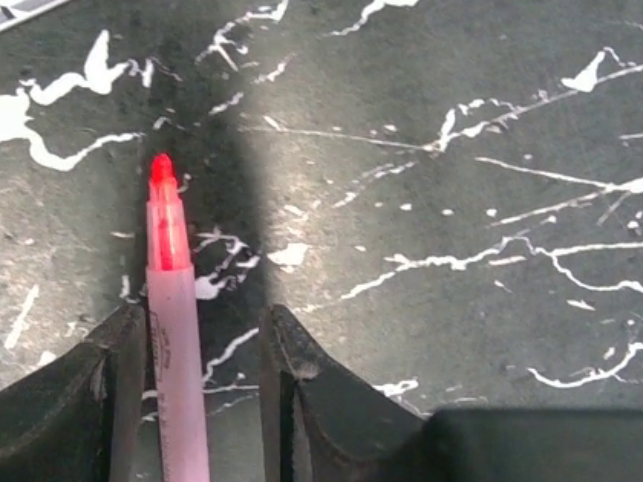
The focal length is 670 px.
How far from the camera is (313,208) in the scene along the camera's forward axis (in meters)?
0.16

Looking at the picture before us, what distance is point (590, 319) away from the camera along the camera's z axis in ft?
0.60

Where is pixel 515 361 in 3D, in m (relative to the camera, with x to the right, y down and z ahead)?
(0.050, 0.031, 0.181)

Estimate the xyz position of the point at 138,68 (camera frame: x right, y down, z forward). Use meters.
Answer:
(-0.042, -0.039, 0.147)

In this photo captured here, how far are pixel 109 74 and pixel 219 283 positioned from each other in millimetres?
56

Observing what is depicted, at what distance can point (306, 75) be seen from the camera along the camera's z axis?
15.5 centimetres

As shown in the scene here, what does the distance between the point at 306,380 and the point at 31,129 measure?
0.09 meters

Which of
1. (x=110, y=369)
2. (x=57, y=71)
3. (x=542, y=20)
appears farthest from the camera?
(x=542, y=20)

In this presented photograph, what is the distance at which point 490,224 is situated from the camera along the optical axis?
172 mm

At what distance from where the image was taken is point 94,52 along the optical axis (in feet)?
0.47

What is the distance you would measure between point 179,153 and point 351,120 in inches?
1.62

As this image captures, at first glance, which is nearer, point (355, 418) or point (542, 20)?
point (355, 418)

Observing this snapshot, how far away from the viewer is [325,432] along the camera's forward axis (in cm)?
7.5

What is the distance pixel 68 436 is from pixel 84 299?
79 mm

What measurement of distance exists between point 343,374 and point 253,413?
0.07 meters

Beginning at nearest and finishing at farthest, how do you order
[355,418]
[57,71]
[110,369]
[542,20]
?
[355,418] < [110,369] < [57,71] < [542,20]

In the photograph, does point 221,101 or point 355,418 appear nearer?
point 355,418

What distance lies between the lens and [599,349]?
18.5 cm

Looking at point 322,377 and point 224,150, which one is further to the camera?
point 224,150

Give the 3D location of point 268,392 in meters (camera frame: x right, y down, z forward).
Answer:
(-0.011, 0.030, 0.131)

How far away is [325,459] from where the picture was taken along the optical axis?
6.3 centimetres

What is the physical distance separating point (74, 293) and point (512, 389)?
0.12 m

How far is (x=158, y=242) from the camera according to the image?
0.482ft
